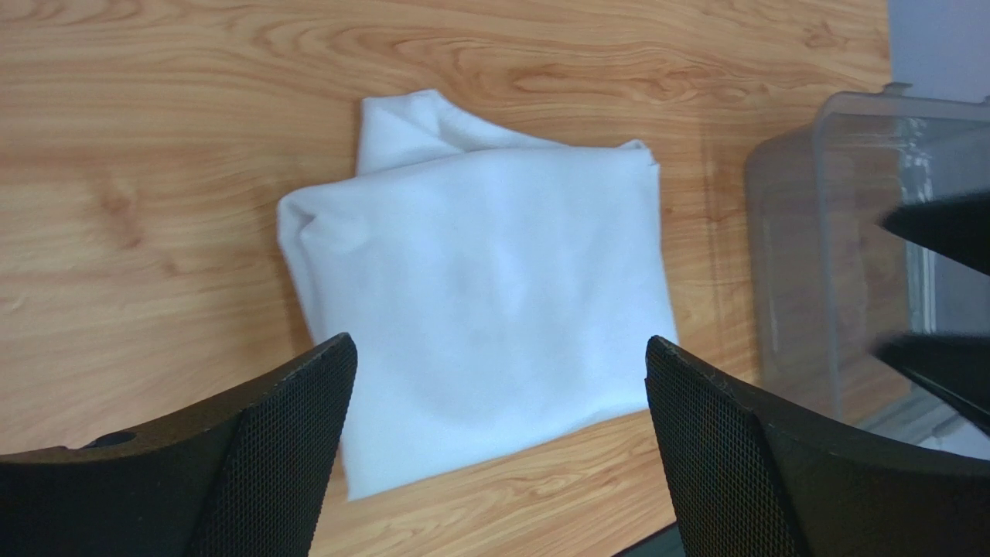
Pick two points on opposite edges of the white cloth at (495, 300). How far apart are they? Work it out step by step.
Actual size ≈ 22.4 cm
Edges: (438, 93), (535, 445)
Apparent size = √((535 − 438)² + (445 − 93)²) = 365 px
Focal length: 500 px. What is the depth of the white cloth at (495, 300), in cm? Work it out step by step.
Distance from the camera = focal length × actual size ÷ apparent size = 500 × 22.4 ÷ 365 = 30.7 cm
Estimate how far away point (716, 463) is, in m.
0.099
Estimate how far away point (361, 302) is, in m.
0.266
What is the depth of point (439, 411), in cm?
27.6
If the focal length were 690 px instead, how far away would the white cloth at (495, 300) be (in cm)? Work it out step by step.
Distance from the camera = focal length × actual size ÷ apparent size = 690 × 22.4 ÷ 365 = 42.3 cm
